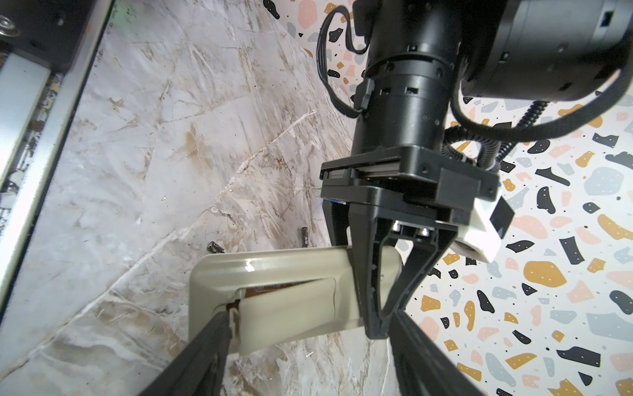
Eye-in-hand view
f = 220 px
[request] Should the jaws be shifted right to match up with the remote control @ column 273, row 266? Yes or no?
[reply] No.
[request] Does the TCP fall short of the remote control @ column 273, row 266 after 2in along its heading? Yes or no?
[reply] No.
